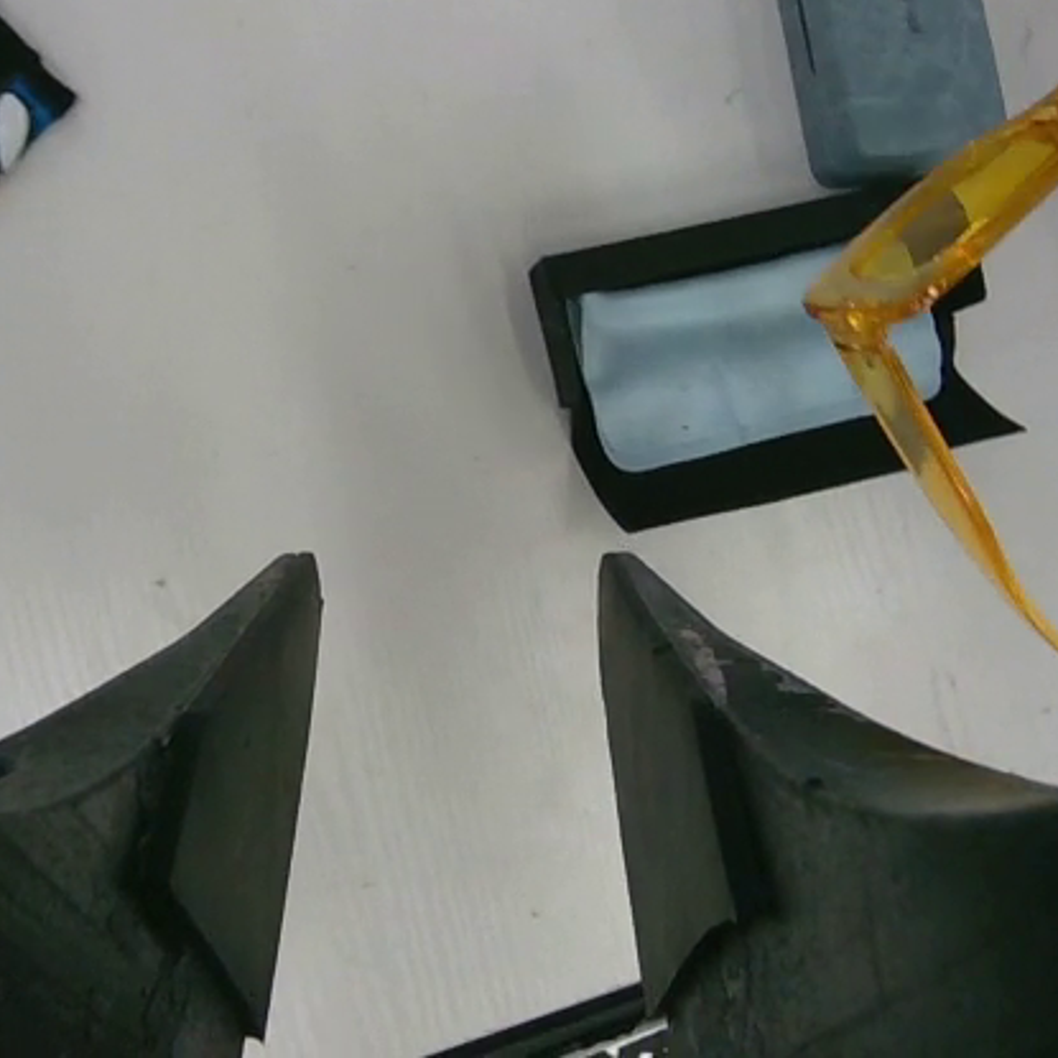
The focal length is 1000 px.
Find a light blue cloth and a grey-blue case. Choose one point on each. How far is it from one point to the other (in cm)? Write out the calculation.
Light blue cloth: pixel (717, 363), depth ≈ 36.1 cm
Grey-blue case: pixel (888, 36), depth ≈ 36.5 cm
Difference across the image ≈ 13.8 cm
Depth difference = 36.5 − 36.1 = 0.4 cm
Distance = √(difference across the image² + depth difference²) = √(13.8² + 0.4²) = 13.8 cm
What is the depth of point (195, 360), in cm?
34.5
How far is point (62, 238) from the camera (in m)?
0.343
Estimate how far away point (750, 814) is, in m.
0.069
